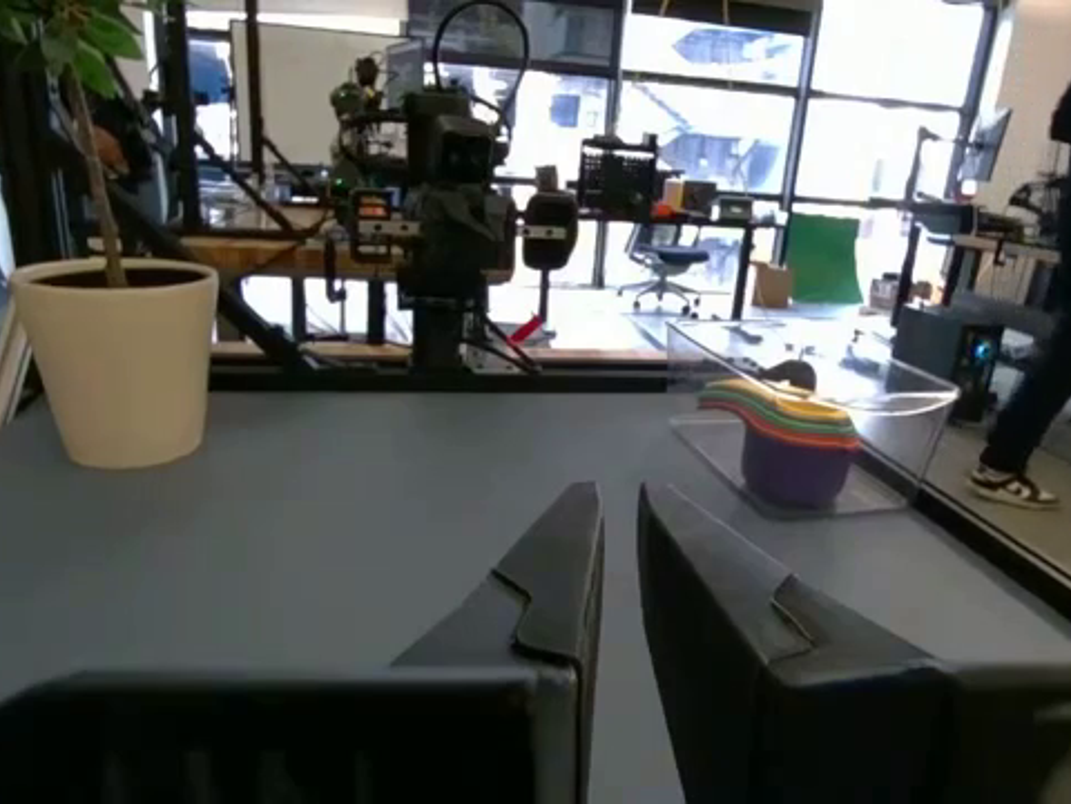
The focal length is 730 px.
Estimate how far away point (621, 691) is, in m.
0.335
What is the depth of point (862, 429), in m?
0.525
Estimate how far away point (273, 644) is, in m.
0.337
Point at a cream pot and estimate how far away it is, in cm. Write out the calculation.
Position in the image: (119, 356)
Opposite edges: (112, 289), (112, 467)
Apparent size = 467 - 289 = 178 px
Physical size: about 11.9 cm
Distance from the camera = focal length * physical size / apparent size = 730 * 11.9 / 178 = 48.8 cm
